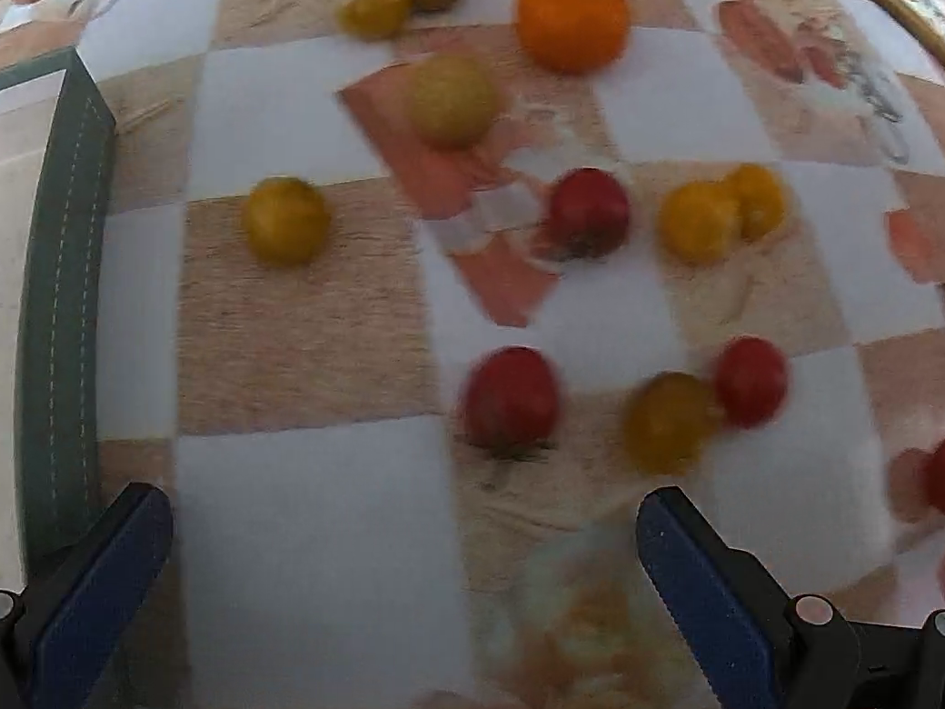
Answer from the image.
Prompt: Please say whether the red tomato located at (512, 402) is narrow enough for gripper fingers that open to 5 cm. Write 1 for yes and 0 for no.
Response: 1

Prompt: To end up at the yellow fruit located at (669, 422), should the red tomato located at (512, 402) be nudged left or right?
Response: right

